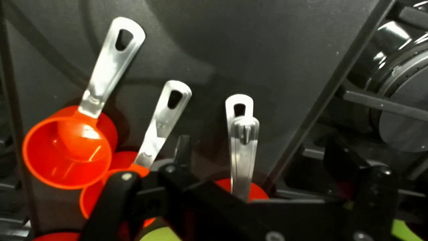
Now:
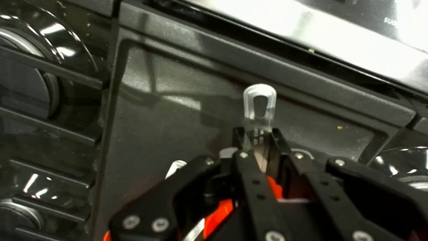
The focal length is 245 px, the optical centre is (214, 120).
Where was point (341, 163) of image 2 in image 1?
on the gripper
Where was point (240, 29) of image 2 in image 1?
out of view
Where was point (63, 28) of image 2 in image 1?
out of view
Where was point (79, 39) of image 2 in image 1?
out of view
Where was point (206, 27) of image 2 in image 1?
out of view
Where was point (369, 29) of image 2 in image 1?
out of view
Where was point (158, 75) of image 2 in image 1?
out of view
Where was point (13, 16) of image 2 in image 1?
out of view
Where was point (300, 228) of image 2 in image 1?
on the gripper
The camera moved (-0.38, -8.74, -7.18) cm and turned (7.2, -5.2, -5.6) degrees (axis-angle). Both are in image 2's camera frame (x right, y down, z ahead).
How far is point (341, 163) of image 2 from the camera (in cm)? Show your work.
In image 1: it moves with the camera, so can't triangulate
Estimated depth ≈ 12.0 cm
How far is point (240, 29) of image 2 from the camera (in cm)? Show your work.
In image 1: out of view, so can't triangulate
Estimated depth ≈ 18.6 cm
